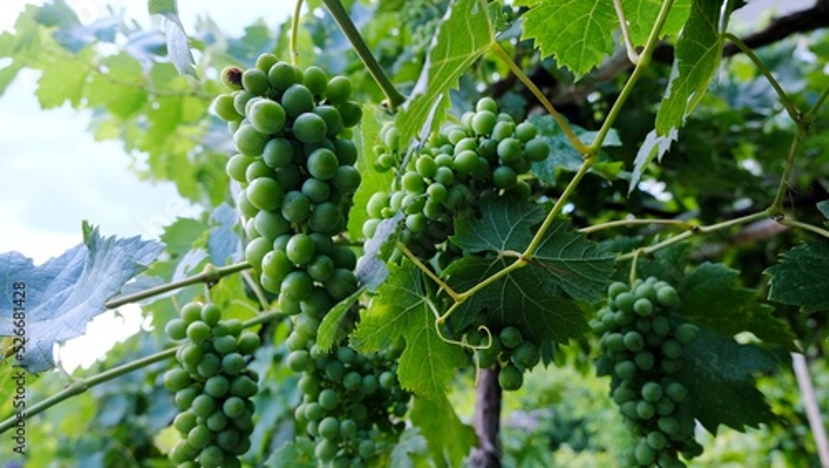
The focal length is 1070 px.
| estimated depth of the grape bunch @ <294, 176> | 68 centimetres |
| Euclidean the leaf stem @ <692, 233>–the grape leaf @ <551, 253> | 18 centimetres |
| nearest to cam (the leaf stem @ <692, 233>|the grape leaf @ <551, 253>) | the grape leaf |
| point <319, 191> depth value | 67 centimetres |
| camera-to-point <503, 337> distance | 72 centimetres |
